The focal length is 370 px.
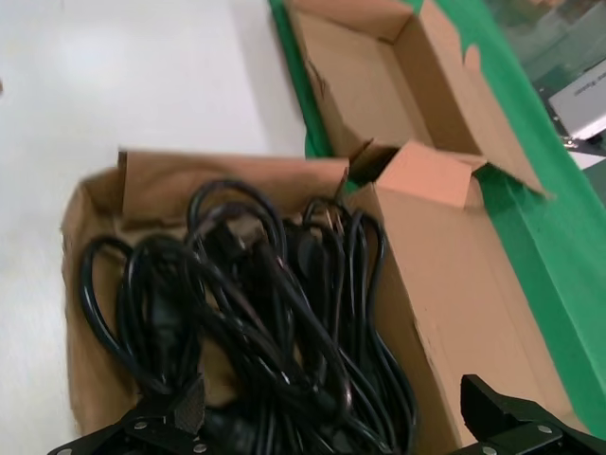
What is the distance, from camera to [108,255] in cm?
22.8

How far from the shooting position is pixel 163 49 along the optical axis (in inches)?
13.19

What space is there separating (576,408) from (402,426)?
0.924ft

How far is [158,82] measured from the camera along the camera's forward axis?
31.7 centimetres

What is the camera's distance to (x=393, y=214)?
0.320 metres

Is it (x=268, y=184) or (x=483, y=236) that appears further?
(x=483, y=236)

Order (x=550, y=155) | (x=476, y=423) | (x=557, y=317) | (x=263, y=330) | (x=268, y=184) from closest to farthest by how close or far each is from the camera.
(x=476, y=423) < (x=263, y=330) < (x=268, y=184) < (x=557, y=317) < (x=550, y=155)

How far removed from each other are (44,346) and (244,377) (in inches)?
4.50

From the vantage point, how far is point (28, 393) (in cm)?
19.4

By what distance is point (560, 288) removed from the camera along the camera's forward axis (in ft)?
1.514

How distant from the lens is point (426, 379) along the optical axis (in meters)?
0.261

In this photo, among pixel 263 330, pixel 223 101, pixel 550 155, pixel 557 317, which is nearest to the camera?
pixel 263 330

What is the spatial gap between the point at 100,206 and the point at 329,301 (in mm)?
160

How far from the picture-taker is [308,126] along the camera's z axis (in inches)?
14.86

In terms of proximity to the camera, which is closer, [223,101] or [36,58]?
[36,58]

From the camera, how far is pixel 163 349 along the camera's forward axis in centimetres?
20.8

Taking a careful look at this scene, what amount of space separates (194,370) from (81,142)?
0.586 ft

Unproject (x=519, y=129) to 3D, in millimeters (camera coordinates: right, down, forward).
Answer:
(362, -169, 621)

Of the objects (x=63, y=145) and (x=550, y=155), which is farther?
(x=550, y=155)

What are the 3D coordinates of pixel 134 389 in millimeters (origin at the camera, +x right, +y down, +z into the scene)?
(-97, 91, 211)

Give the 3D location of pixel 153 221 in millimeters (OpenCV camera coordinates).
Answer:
(-105, -6, 258)

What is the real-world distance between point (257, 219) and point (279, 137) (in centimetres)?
12.8

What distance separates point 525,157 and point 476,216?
0.701 ft
